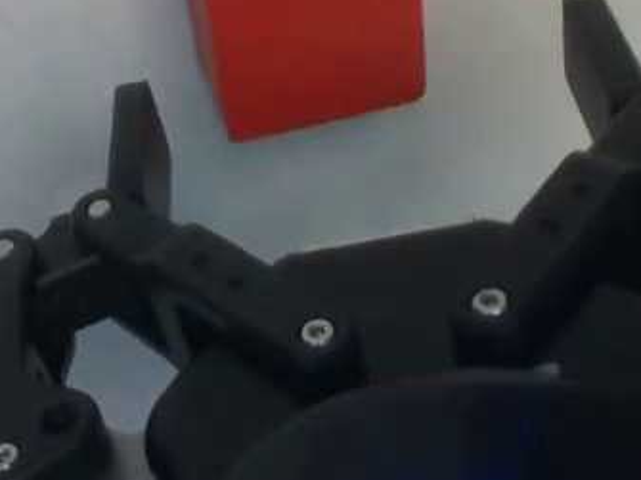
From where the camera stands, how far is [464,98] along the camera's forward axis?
344mm

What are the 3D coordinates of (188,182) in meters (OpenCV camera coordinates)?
(-0.038, -0.017, 0.335)

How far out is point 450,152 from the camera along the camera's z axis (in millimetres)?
353

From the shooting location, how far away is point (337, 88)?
0.273 meters

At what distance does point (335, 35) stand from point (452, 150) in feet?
0.319

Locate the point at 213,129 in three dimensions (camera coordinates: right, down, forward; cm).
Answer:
(-3.0, -3.2, 32.8)

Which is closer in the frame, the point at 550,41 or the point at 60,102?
the point at 60,102

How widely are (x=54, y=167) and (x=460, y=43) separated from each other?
0.120m

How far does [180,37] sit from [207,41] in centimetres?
4.7

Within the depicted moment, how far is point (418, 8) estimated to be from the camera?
0.268 metres

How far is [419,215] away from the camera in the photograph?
0.363 meters

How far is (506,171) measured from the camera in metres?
0.363

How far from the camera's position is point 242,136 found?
0.893 feet

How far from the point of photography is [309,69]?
26.8cm

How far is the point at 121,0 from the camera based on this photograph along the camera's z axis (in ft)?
0.984

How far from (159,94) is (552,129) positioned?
121mm

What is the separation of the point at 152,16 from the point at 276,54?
0.056 metres

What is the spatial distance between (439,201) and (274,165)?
5.5cm

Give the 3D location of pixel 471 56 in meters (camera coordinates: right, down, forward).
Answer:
(0.043, -0.053, 0.338)
